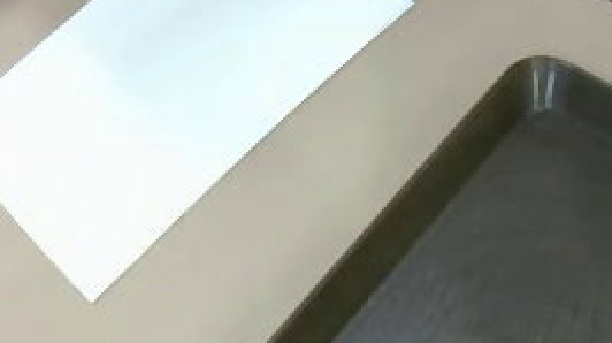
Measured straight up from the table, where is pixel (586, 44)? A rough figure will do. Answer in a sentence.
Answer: Its height is 0.00 m.
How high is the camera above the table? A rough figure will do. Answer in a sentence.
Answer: It's 0.43 m up.
